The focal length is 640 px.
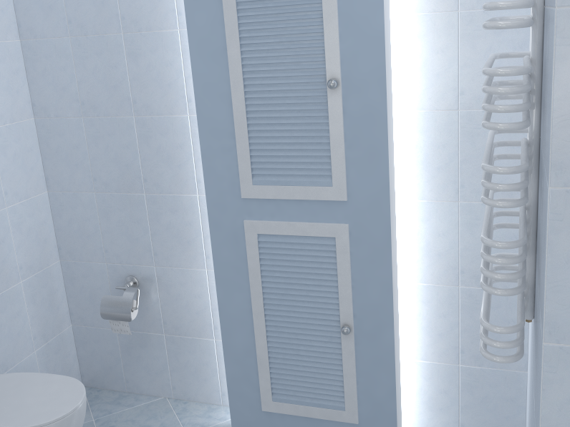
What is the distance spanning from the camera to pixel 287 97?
7.12 feet

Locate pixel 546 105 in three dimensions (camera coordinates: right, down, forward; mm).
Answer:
(558, -231, 1331)

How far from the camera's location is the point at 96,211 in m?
2.84

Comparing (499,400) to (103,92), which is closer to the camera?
(499,400)

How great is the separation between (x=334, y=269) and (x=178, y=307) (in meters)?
0.87

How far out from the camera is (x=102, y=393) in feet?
10.2

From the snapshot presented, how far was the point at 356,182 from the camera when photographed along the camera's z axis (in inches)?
85.8

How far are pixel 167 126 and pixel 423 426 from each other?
5.29ft

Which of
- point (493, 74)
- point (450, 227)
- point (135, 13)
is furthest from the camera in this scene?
point (135, 13)

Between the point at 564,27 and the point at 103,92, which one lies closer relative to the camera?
the point at 564,27

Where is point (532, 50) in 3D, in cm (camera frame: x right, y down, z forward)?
(63, -42, 159)

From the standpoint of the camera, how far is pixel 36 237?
2.85 metres

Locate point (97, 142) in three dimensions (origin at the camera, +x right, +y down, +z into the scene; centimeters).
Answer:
(-80, -30, 273)

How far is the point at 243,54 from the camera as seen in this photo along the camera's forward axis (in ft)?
7.14

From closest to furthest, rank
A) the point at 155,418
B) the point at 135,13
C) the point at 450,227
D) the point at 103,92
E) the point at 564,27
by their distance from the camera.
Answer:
the point at 564,27
the point at 450,227
the point at 135,13
the point at 103,92
the point at 155,418

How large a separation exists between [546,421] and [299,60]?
1324mm

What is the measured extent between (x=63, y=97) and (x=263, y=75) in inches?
40.5

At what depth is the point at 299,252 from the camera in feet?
7.65

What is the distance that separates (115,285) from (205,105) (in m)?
1.08

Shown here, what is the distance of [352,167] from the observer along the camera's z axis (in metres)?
2.17

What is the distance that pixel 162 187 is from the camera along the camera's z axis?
8.82 feet

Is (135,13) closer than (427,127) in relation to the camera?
No

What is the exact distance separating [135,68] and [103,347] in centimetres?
135
